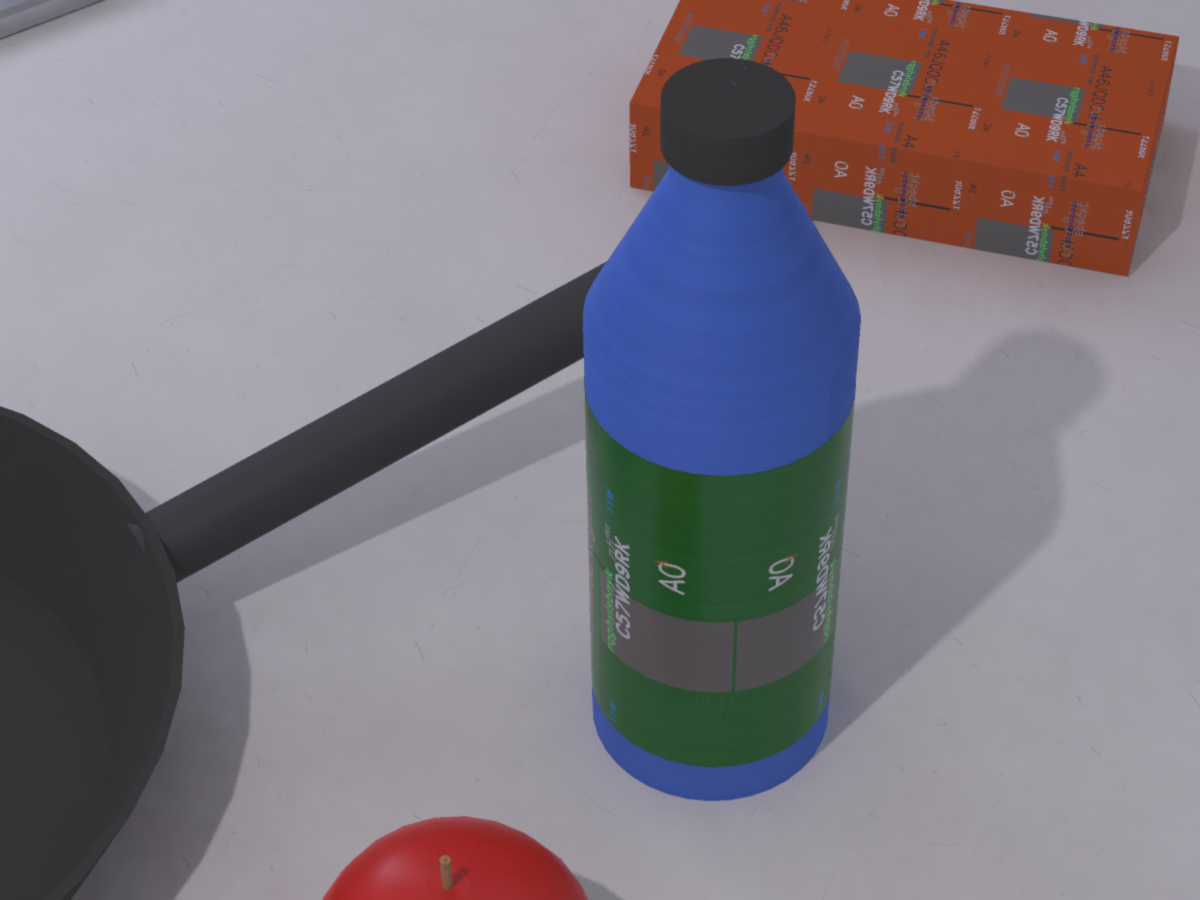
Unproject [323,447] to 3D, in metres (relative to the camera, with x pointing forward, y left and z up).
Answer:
(0.684, 0.078, 0.001)

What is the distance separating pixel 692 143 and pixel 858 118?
29.8cm

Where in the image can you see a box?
[944,118]

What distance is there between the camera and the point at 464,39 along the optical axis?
916 mm

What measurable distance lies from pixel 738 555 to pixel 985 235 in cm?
26.6

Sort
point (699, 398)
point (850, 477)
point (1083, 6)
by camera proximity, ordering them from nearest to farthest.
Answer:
point (699, 398) → point (850, 477) → point (1083, 6)

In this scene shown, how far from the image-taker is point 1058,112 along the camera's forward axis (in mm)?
816

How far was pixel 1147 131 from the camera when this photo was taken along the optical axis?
2.649 feet

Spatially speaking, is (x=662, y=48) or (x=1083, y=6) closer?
(x=662, y=48)

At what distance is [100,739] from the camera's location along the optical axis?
672mm

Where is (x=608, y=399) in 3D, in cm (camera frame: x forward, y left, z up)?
(57.3, -0.2, 1.2)

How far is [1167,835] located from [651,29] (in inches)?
15.76

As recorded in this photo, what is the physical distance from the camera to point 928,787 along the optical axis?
0.662 m

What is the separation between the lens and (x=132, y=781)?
0.618 m

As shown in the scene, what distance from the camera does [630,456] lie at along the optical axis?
1.896 feet

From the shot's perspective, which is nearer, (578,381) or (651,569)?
(651,569)

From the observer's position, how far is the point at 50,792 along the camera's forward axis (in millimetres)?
659

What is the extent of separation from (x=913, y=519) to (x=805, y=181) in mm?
147
